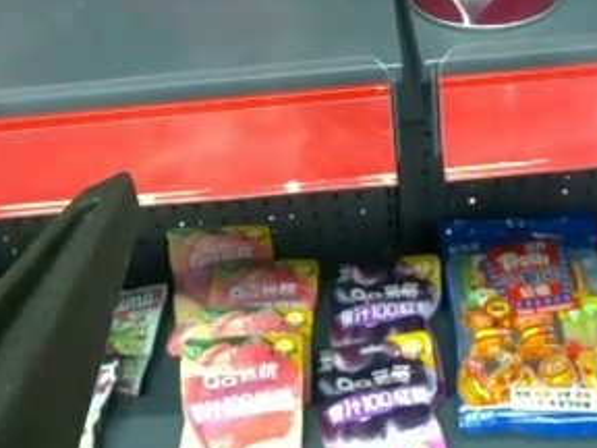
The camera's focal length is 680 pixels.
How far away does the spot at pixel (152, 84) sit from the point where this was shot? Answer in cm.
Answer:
26.9 centimeters, roughly.
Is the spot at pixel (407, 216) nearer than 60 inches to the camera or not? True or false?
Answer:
True
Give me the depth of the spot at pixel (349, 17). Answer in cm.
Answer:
29.3 centimeters, roughly.
